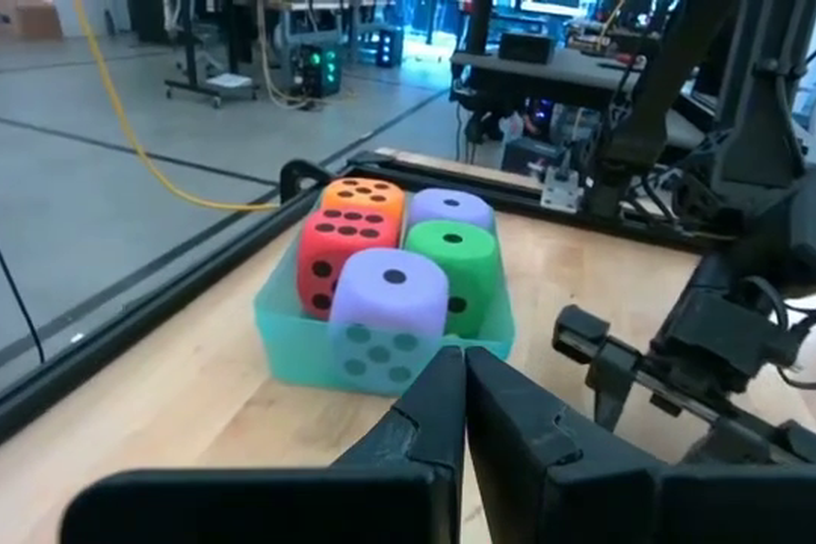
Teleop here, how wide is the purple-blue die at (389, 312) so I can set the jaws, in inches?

That'd be about 3.0 inches.

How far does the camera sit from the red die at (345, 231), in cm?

It's 41.2 centimetres away.

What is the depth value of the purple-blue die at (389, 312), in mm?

It's roughly 320 millimetres from the lens.

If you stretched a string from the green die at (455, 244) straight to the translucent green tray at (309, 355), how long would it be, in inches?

The distance is about 5.9 inches.

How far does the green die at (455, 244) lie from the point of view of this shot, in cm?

The camera is 40.6 centimetres from the green die at (455, 244).

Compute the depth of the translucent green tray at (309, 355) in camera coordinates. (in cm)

34.2 centimetres, roughly.

